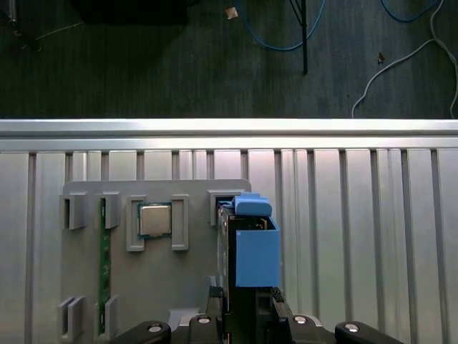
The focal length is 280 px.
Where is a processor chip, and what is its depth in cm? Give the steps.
Location: (154, 220)
Edges: (155, 204), (155, 236)
Size in pixels = 236 - 204 = 32 px
Actual size ≈ 3.4 cm
Distance from the camera = focal length × actual size / size in pixels = 280 × 3.4 / 32 = 29.8 cm
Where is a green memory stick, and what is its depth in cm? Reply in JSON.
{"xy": [104, 280], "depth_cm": 28.6}
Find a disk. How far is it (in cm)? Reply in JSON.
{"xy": [254, 251], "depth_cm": 12.5}
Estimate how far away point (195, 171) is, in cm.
32.3
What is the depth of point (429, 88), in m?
1.25
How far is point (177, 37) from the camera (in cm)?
115.7
